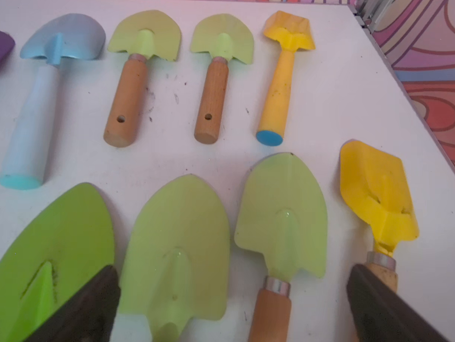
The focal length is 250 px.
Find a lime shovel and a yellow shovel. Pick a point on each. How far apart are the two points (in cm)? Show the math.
Lime shovel: at (175, 269), depth: about 17.0 cm
Yellow shovel: at (287, 29), depth: about 29.3 cm
Difference across the image: about 22.6 cm
Depth difference = 29.3 - 17.0 = 12.3 cm
Straight-line distance = sqrt(difference across the image^2 + depth difference^2) = sqrt(22.6^2 + 12.3^2) = 25.7 cm
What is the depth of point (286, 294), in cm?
16.2
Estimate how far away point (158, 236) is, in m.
0.18
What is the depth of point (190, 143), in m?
0.23
